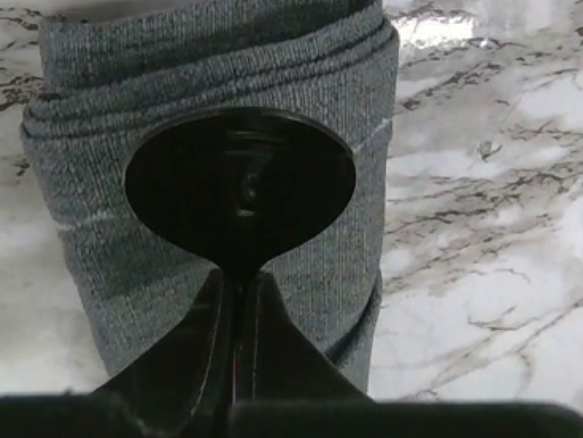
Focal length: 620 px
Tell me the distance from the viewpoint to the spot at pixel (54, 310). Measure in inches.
around 7.1 in
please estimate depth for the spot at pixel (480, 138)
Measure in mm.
around 190 mm
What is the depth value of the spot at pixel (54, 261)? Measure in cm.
around 17.1 cm
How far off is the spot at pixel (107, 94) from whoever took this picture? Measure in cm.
around 13.7 cm
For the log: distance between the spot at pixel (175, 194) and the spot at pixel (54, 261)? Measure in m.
around 0.059 m
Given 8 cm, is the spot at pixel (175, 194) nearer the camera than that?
no
